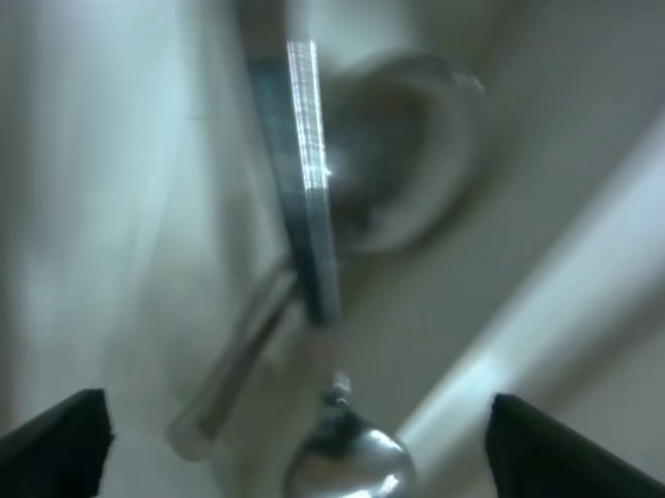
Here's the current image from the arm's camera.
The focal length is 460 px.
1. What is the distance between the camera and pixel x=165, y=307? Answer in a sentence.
The photo places pixel x=165, y=307 at a depth of 16.1 cm.
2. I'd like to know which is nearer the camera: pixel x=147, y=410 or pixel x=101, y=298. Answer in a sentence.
The nearer to the camera, of pixel x=147, y=410 and pixel x=101, y=298, is pixel x=101, y=298.
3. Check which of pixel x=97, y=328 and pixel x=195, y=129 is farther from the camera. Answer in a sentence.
Ranking pixel x=97, y=328 and pixel x=195, y=129 by depth, the farther comes out as pixel x=97, y=328.
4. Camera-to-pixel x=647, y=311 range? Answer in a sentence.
Pixel x=647, y=311 lies at roughly 16.4 cm from the camera.
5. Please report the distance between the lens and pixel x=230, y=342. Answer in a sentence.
Pixel x=230, y=342 appears at a camera distance of 17.2 cm.
